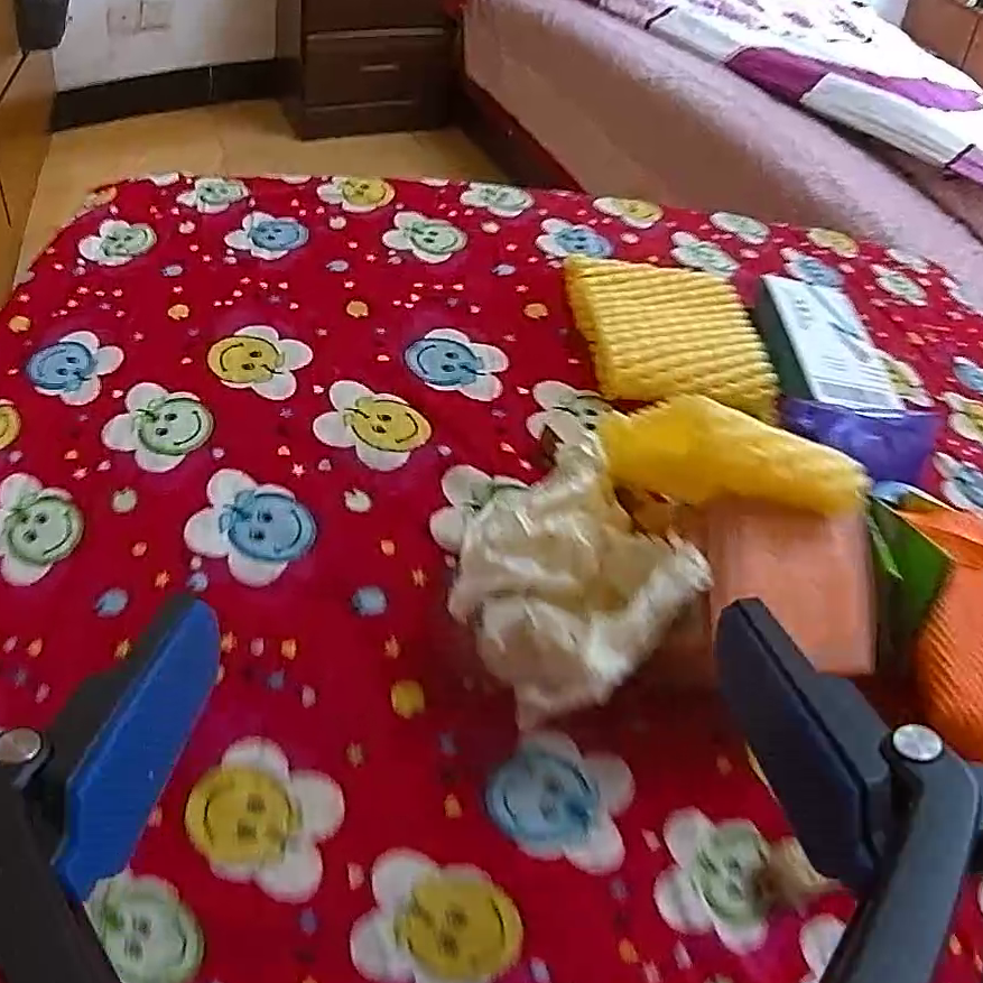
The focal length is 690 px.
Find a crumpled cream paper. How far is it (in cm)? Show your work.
Location: (569, 593)
Edge pixels: (478, 653), (638, 529)
Span in pixels = √((638 - 478)² + (653 - 529)²) = 202 px
Physical span ≈ 4.7 cm
Depth = focal length × physical span / span in pixels = 690 × 4.7 / 202 = 16.1 cm
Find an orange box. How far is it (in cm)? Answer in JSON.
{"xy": [794, 582], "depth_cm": 14.8}
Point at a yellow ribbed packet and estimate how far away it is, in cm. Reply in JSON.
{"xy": [665, 335], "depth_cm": 25.8}
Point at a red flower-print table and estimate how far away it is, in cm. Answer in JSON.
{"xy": [278, 526], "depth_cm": 19.8}
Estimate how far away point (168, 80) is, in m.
1.601
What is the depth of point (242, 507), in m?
0.200
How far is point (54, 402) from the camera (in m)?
0.216
